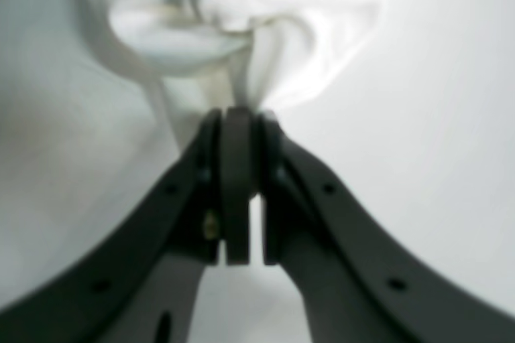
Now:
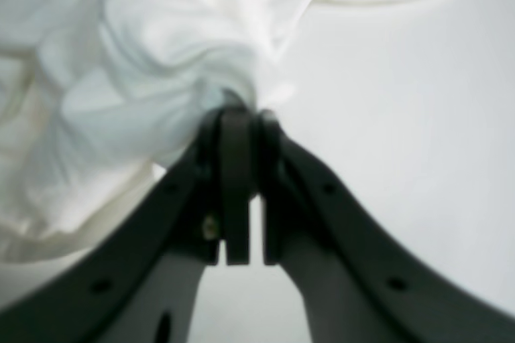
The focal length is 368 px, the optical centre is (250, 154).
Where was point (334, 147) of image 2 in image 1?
out of view
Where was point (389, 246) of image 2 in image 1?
on the gripper
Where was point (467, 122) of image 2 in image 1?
out of view
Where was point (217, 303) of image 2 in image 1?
[440, 84]
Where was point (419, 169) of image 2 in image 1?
out of view
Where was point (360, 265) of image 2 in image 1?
on the gripper
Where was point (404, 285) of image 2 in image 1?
on the gripper
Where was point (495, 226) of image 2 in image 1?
out of view
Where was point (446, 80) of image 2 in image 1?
out of view
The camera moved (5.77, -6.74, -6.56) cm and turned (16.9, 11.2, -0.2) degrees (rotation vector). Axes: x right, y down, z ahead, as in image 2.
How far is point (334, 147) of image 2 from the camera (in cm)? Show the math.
Same point in image 1: out of view, so can't triangulate
Depth by eye ≈ 24.4 cm
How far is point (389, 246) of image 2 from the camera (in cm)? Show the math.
Same point in image 1: it moves with the camera, so can't triangulate
Depth by eye ≈ 6.6 cm
